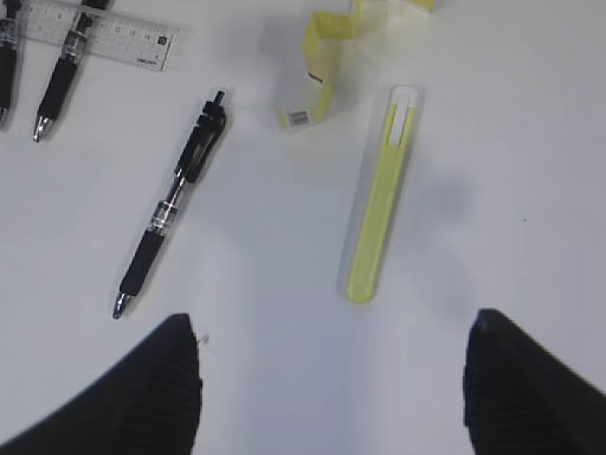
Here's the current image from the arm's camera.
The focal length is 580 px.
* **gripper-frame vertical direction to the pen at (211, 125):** down
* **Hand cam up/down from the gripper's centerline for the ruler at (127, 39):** up
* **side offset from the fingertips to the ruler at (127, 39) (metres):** left 0.119
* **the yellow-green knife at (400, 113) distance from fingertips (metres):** 0.229
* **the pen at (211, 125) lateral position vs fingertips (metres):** left 0.065
